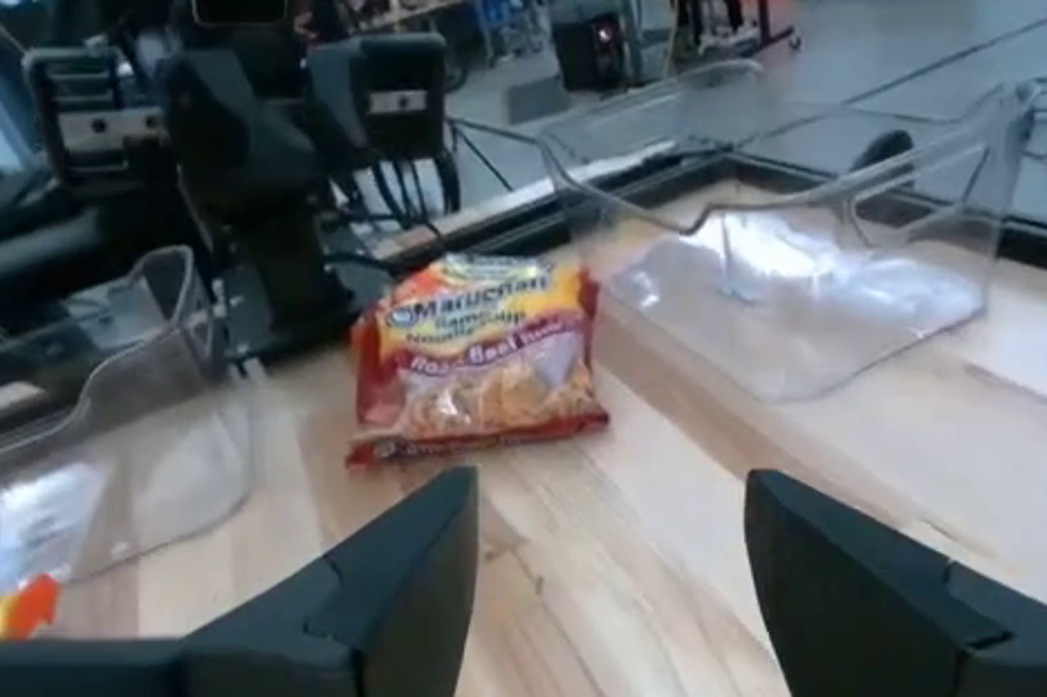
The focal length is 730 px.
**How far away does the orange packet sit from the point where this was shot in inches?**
around 16.0 inches

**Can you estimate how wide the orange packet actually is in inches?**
around 5.5 inches

